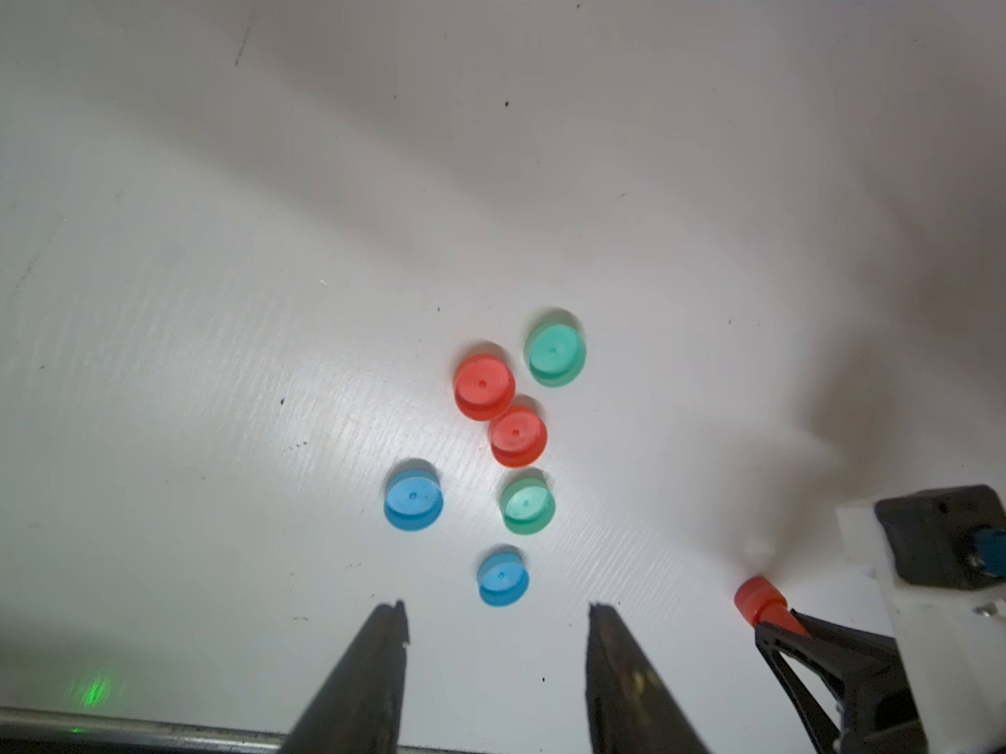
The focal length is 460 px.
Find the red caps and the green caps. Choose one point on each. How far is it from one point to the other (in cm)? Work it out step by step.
Red caps: at (484, 384), depth ≈ 19.6 cm
Green caps: at (554, 354), depth ≈ 20.0 cm
Gap across the image ≈ 3.3 cm
Depth gap = 20.0 − 19.6 = 0.4 cm
Total distance = √(gap across the image² + depth gap²) = √(3.3² + 0.4²) = 3.3 cm
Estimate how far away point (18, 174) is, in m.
0.140
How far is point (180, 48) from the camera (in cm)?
13.9
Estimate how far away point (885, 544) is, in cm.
20.2
